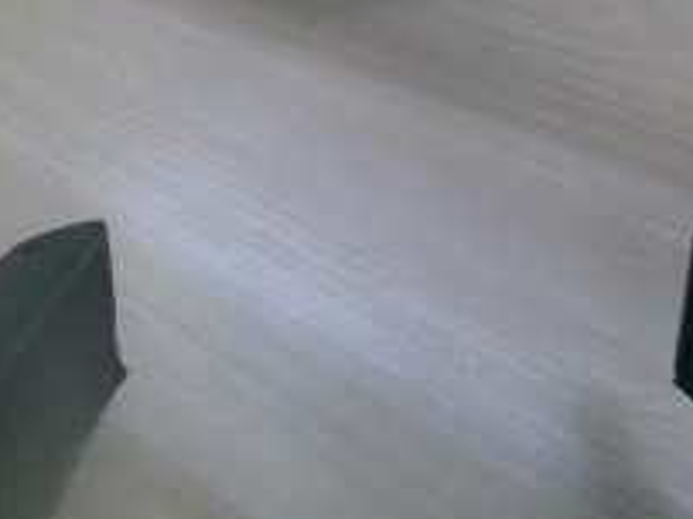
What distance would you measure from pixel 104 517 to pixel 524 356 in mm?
75

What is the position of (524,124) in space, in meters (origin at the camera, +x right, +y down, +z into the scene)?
(0.036, -0.028, 0.151)

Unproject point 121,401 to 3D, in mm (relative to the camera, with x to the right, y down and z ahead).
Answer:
(-40, 25, 132)

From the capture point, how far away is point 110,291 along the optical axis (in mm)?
97

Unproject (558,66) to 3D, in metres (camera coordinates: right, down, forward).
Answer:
(0.045, -0.041, 0.157)

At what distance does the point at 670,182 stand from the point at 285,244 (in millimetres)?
75

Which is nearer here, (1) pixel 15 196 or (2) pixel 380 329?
(2) pixel 380 329

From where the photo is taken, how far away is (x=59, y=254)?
0.287 feet

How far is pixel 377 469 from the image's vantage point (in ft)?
0.41

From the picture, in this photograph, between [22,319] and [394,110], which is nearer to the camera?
[22,319]

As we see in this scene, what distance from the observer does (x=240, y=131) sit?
157 mm

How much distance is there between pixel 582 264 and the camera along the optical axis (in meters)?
0.14

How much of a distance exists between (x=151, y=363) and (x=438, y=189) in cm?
6.4

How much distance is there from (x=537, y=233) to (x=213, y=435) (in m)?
0.07

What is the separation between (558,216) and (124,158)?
0.09 meters

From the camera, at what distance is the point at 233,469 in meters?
0.13

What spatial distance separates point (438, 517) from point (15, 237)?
99 millimetres

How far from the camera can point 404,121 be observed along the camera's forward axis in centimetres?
15.4

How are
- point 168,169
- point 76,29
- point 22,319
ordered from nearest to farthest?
point 22,319, point 168,169, point 76,29

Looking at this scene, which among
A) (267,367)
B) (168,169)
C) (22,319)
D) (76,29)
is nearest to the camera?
(22,319)

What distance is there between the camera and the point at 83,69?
16.9 centimetres

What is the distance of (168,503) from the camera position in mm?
125

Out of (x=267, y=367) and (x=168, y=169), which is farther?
(x=168, y=169)
